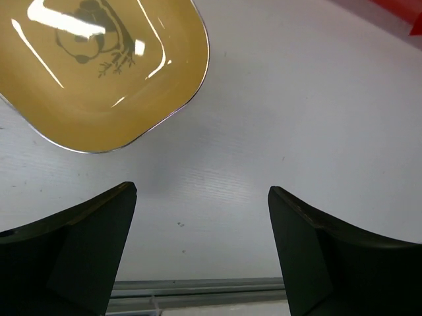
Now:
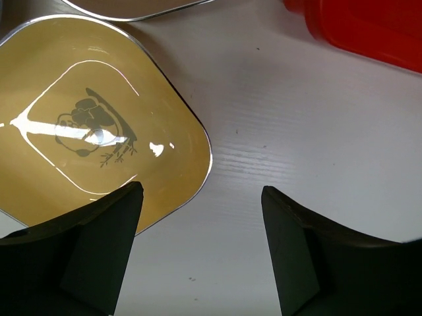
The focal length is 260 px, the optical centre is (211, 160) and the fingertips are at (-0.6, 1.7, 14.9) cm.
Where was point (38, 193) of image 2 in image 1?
[35, 96]
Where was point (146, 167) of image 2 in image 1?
[142, 82]
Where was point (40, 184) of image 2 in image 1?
[37, 89]
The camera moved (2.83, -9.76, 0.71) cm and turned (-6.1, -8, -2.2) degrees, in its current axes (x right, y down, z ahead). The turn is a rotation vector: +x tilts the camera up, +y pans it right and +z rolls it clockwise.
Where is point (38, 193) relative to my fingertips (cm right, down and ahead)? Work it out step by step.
Match in image 1: (35, 96)
Lens distortion: small
With the camera's turn undone = (35, 96) rotated by (6.1, 8, 2.2) degrees = (82, 66)
Parallax in y = 66 − 193 = -127 px
Pixels from centre = 66 − 160 = -94 px
Depth = (focal length × move down − pixels from centre × move ahead) / parallax = (260 × (-9.76) − (-94) × 0.71) / (-127) = (-2537.6 − (-66.74)) / (-127) = -2470.86 / (-127) = 19.5 cm
Right of the camera = (x − centre x) × depth / focal length = (38 − 211) × 19.5 / 260 = -13.0 cm
Down from the camera = (y − centre y) × depth / focal length = (193 − 160) × 19.5 / 260 = 2.5 cm
From the fingertips = (right, down, depth) − fingertips = (-13.0, 2.5, 19.5) − (-0.6, 1.7, 14.9) = (-12.4, 0.8, 4.6) cm
Between the fingers? no
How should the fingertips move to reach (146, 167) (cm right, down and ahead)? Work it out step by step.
Match in image 1: (142, 82)
Lens distortion: small
With the camera's turn undone = (142, 82) rotated by (6.1, 8, 2.2) degrees = (181, 51)
Parallax in y = 51 − 167 = -116 px
Pixels from centre = 51 − 160 = -109 px
Depth = (focal length × move down − pixels from centre × move ahead) / parallax = (260 × (-9.76) − (-109) × 0.71) / (-116) = (-2537.6 − (-77.39)) / (-116) = -2460.21 / (-116) = 21.2 cm
Right of the camera = (x − centre x) × depth / focal length = (146 − 211) × 21.2 / 260 = -5.3 cm
Down from the camera = (y − centre y) × depth / focal length = (167 − 160) × 21.2 / 260 = 0.6 cm
From the fingertips = (right, down, depth) − fingertips = (-5.3, 0.6, 21.2) − (-0.6, 1.7, 14.9) = (-4.7, -1.1, 6.3) cm
Between the fingers? no
